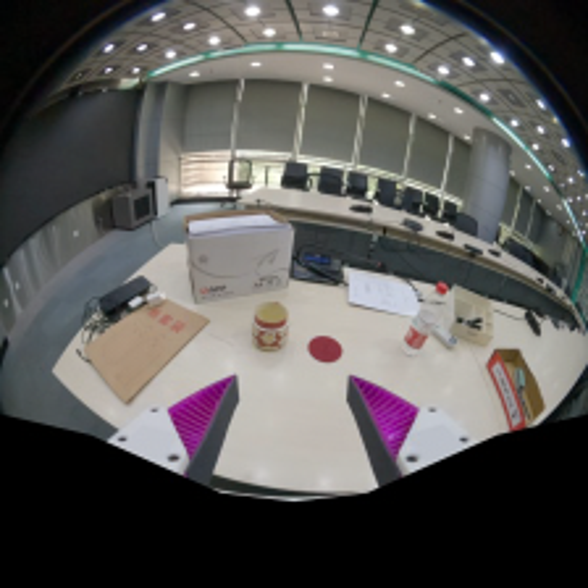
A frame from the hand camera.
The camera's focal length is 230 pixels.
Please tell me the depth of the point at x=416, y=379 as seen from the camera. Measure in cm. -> I'd estimate 51.8 centimetres.
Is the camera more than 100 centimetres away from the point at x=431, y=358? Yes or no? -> No
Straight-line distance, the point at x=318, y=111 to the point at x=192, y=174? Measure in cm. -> ~320.5 centimetres
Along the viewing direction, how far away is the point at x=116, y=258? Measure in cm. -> Maybe 229.3 centimetres.
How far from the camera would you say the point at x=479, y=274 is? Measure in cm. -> The depth is 210.3 centimetres.
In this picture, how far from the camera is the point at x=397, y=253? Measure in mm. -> I'd say 1997 millimetres.
